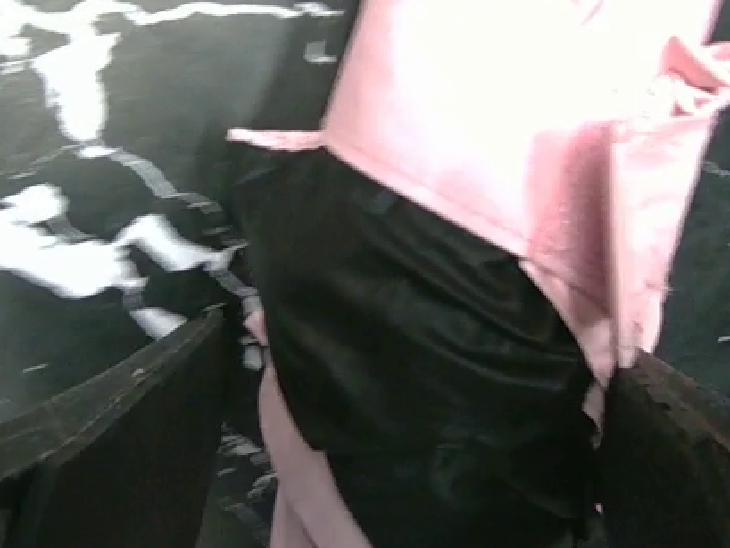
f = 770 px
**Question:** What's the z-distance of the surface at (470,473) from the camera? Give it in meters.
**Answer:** 0.123m.

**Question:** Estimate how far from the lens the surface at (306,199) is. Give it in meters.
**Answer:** Depth: 0.124m.

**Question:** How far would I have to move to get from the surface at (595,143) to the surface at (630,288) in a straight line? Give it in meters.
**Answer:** They're about 0.024m apart.

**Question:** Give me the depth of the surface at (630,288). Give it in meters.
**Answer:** That's 0.122m.

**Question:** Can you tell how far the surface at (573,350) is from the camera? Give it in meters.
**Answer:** I'd estimate 0.124m.

